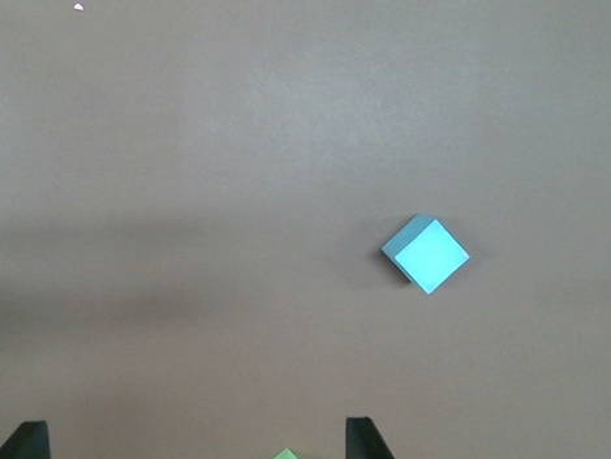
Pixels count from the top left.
(1) Which side of centre would the light blue block at (425, 252) appear on in a copy of this photo wrongly mirrored left-to-right once, left or right?
Solution: Left.
(2) If you ran np.fliplr on the photo, which side would the light blue block at (425, 252) appear on, right or left?
Solution: Left.
